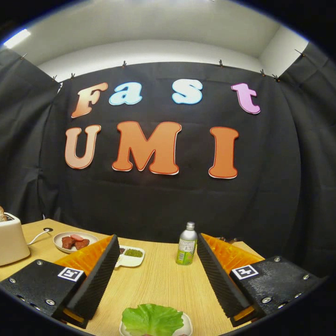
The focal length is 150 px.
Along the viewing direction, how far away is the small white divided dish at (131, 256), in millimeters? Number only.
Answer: 445
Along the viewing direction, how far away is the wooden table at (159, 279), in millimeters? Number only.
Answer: 332
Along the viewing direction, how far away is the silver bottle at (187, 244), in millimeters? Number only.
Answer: 425
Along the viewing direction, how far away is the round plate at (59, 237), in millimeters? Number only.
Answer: 476
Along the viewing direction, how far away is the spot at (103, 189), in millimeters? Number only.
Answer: 819
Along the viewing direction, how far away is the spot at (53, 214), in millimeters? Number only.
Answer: 872
